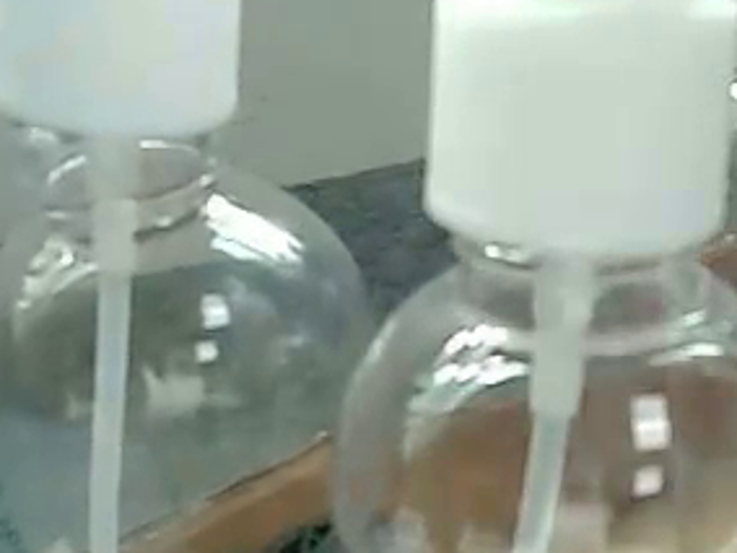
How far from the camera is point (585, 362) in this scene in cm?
8.8

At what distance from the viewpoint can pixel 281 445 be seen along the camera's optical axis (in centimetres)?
12.2

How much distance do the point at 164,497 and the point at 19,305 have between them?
0.079 ft

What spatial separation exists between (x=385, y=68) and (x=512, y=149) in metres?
0.279

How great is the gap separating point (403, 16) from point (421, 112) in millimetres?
30

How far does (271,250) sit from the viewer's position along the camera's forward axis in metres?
0.118

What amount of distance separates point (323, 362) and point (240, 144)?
247 millimetres

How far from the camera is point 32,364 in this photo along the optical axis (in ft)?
0.398

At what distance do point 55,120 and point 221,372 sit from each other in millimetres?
28

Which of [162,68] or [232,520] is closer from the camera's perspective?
[162,68]

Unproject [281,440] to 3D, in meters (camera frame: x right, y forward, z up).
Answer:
(-0.009, 0.122, -0.017)

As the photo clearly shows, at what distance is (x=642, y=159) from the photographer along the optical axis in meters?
0.082

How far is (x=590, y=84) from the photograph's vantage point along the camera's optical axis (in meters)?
0.080

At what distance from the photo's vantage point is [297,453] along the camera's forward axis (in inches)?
4.83

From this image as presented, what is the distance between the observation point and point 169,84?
0.105m

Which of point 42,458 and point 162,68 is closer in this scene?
point 162,68

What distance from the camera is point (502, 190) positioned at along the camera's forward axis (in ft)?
0.281

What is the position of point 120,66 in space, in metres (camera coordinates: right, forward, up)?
(-0.021, 0.104, 0.018)

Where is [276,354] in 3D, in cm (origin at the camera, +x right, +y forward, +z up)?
(-0.9, 11.8, -0.8)
